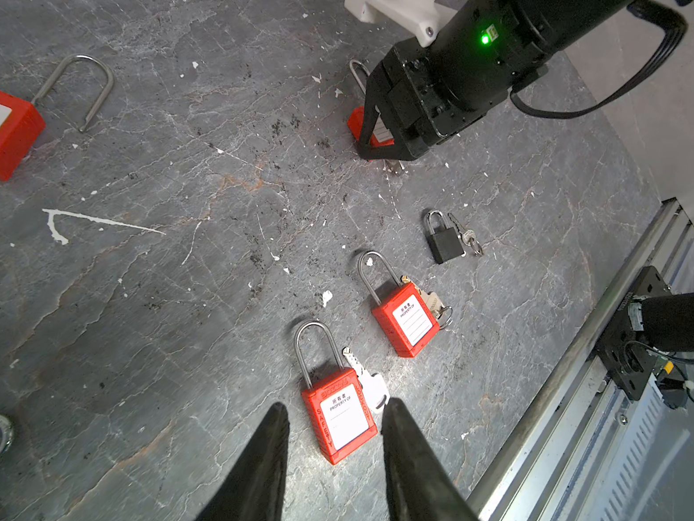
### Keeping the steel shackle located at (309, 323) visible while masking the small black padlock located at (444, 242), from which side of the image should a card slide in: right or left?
right

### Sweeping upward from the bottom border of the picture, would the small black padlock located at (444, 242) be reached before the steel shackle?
no

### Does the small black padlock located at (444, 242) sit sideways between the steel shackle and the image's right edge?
yes

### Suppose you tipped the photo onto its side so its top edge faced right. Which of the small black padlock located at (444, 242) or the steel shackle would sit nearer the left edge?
the steel shackle

